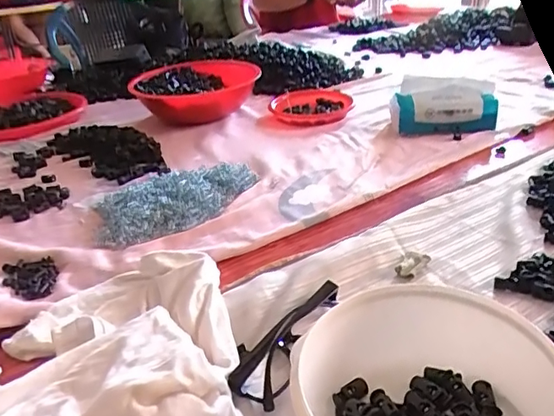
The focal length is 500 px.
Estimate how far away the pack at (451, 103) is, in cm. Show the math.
Opposite edges: (389, 103), (498, 109)
True span ≈ 17.1 cm
Span in the image = √((498 − 389)² + (109 − 103)²) = 109 px
Distance = focal length × true span / span in the image = 500 × 17.1 / 109 = 78.4 cm
